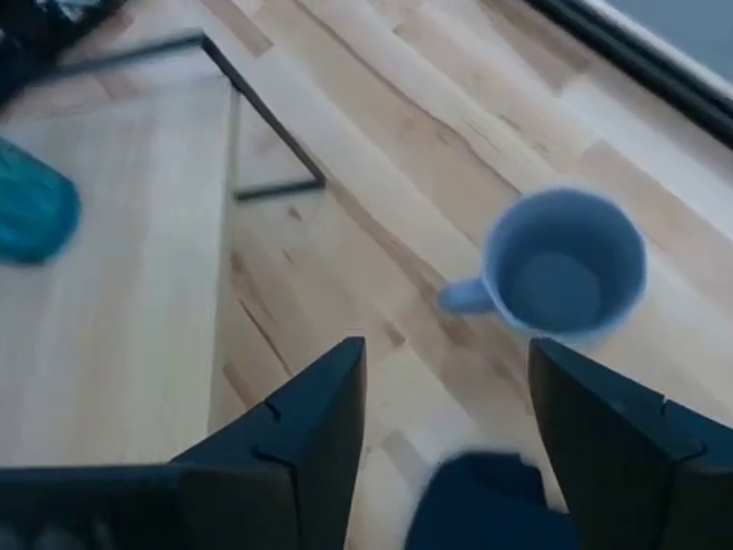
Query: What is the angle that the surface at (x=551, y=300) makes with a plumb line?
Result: 82°
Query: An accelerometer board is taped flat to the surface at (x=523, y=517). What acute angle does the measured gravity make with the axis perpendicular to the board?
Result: 12°
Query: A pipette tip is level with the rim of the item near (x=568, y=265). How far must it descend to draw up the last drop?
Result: 0.088 metres
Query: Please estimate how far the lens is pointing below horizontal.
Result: 65°
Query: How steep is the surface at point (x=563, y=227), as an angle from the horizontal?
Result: 86°
